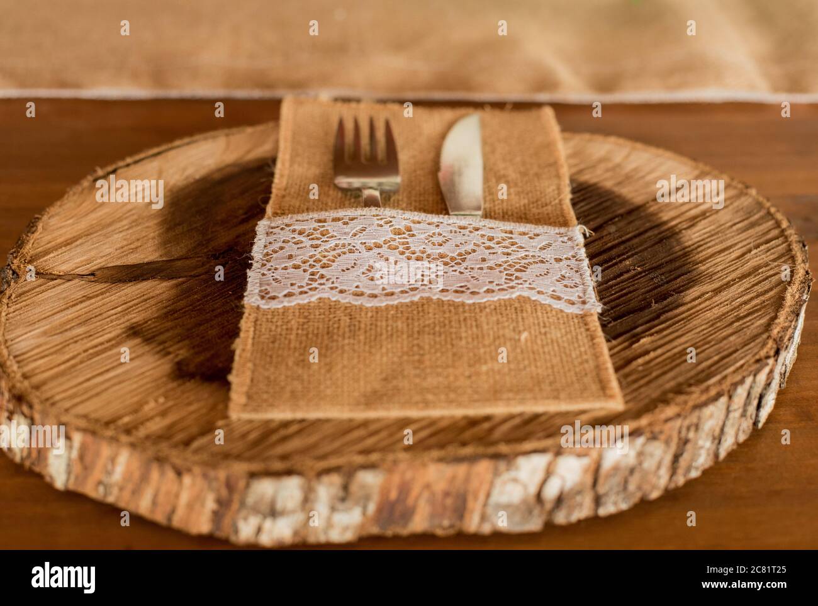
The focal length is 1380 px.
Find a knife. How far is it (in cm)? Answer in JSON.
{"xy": [462, 168], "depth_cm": 52.0}
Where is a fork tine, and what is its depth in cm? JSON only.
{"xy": [340, 145], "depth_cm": 52.9}
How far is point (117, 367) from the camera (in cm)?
43.2
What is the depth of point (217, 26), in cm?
69.2
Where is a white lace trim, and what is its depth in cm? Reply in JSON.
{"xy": [416, 259], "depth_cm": 46.1}
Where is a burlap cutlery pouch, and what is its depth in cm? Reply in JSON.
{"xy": [419, 281], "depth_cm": 45.2}
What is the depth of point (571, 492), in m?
0.42
